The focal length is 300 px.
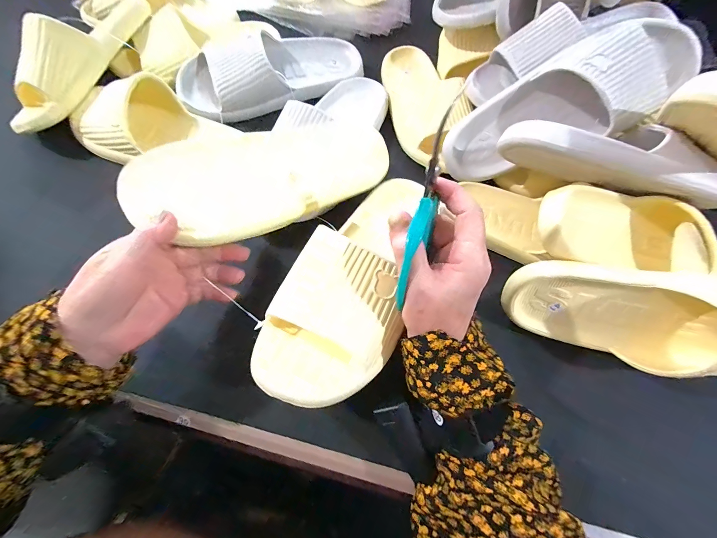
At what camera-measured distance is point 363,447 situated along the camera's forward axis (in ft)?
0.945

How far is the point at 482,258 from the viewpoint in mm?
208

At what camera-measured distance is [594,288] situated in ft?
0.952

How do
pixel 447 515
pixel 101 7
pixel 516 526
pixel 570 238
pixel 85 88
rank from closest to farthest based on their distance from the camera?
pixel 516 526 → pixel 447 515 → pixel 570 238 → pixel 85 88 → pixel 101 7

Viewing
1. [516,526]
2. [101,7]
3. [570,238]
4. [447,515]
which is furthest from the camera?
[101,7]

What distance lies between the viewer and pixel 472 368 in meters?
0.214

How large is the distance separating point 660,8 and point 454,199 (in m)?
0.470

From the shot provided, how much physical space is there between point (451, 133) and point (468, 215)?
218 mm

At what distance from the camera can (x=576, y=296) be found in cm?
30.0

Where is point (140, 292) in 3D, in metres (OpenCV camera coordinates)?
(-0.171, 0.019, 0.237)

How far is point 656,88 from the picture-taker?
315 mm

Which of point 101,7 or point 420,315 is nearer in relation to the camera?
point 420,315

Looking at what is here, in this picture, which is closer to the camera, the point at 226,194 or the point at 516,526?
the point at 516,526

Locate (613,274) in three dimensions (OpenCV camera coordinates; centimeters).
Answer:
(23.6, 0.6, 28.1)

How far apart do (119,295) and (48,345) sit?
0.048m

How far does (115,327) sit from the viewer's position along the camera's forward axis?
0.744 feet

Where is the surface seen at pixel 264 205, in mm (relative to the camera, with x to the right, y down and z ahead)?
(-85, -58, 275)

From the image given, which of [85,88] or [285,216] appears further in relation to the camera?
[85,88]

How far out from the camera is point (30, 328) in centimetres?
20.1

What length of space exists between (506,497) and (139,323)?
296 mm

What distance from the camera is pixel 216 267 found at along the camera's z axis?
0.930ft

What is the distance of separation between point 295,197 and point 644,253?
15.19 inches

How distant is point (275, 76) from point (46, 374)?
1.314 ft
